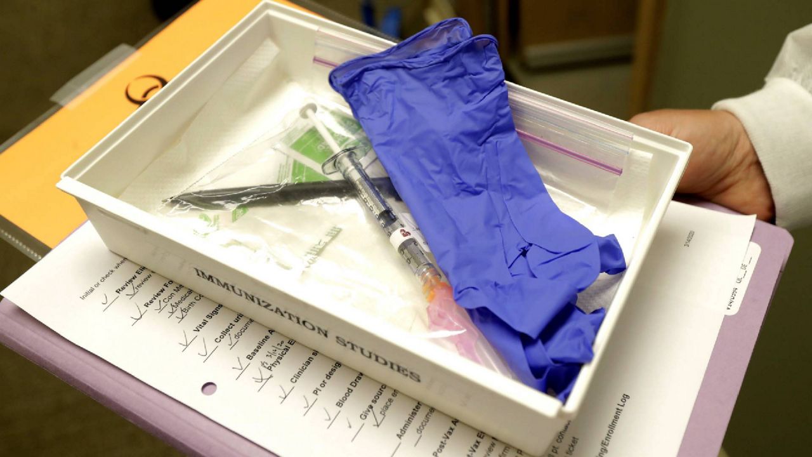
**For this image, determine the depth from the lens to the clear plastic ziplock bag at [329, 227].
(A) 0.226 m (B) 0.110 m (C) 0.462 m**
C

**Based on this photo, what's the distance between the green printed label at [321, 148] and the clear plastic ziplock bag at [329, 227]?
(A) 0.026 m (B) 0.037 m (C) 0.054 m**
C

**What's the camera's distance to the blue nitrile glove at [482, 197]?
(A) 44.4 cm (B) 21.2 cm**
A

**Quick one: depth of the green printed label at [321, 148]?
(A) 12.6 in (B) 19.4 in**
B

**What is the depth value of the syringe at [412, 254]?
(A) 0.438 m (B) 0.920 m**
A

